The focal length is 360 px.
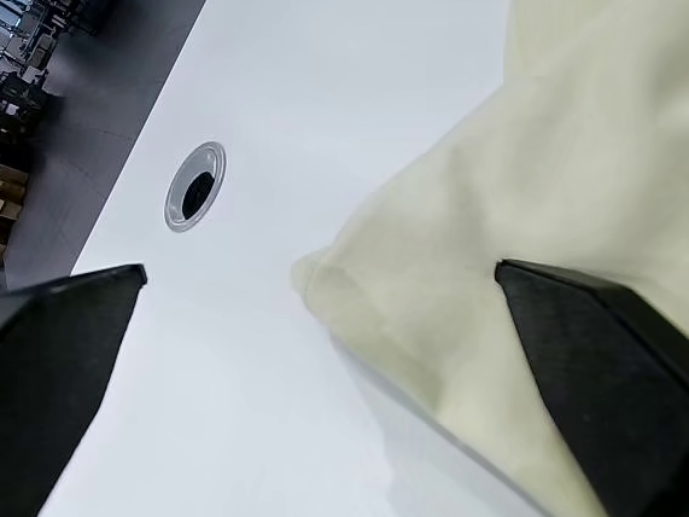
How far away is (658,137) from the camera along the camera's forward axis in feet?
0.28

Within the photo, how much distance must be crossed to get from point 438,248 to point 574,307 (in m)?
0.05

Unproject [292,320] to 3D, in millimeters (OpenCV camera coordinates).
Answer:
(-22, 27, 157)

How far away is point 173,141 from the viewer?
0.34 metres

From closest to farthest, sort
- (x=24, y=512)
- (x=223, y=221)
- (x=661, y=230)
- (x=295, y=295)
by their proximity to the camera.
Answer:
(x=24, y=512) < (x=661, y=230) < (x=295, y=295) < (x=223, y=221)

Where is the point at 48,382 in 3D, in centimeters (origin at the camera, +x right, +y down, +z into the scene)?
(-5.2, 2.2, 6.5)

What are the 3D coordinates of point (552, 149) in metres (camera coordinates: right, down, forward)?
(0.059, -0.031, 0.103)

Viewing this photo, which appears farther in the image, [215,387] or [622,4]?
[215,387]

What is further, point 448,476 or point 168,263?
point 168,263

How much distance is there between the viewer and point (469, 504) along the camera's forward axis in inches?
3.51

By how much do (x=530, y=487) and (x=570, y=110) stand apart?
9.9 cm

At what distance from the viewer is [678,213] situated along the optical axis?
0.08 meters

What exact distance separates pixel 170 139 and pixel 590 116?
0.35 metres

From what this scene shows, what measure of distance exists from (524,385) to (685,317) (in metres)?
0.04

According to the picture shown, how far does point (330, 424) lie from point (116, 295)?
0.08m

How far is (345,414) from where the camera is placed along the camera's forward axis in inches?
4.76

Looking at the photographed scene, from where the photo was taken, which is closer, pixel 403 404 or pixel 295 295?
pixel 403 404

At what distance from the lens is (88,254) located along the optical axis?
405mm

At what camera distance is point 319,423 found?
0.13 meters

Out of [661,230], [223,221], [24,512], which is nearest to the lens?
[24,512]

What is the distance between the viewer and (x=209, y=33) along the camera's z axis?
15.19 inches

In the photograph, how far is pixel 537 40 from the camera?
12.1 centimetres

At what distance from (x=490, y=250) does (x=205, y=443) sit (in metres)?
0.15
